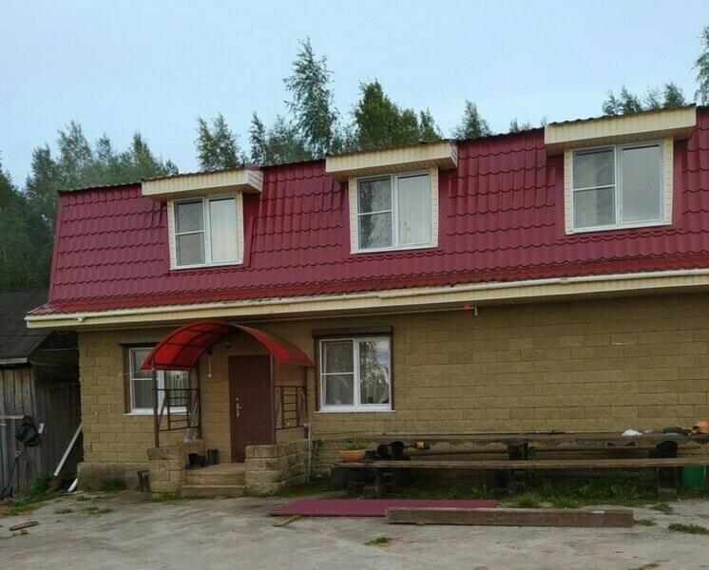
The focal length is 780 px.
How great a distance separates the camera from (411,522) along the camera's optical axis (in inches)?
372

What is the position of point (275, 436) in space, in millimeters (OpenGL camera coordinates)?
(-1276, -2437, -12586)

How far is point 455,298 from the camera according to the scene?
12094 millimetres

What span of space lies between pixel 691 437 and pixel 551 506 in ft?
6.59

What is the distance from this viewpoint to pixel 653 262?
11.2m

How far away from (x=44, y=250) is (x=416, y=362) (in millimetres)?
26630

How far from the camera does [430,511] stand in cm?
945

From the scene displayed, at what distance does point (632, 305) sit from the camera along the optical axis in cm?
1185

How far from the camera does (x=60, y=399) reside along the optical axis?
16.3m

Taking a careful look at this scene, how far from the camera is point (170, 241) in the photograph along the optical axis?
1471 centimetres

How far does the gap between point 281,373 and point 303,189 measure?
3.35 meters

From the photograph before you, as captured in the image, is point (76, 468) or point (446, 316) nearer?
point (446, 316)

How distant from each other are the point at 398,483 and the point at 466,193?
15.9 feet

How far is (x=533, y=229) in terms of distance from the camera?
1230 centimetres

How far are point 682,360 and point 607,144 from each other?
3481 mm

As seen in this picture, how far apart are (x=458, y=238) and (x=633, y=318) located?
117 inches

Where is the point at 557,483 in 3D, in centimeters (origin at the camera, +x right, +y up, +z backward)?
(300, -293, -1157)

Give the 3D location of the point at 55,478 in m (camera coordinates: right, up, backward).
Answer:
(-5.92, -3.83, -15.50)

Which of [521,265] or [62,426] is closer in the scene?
[521,265]

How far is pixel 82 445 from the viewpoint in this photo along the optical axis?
54.5 feet
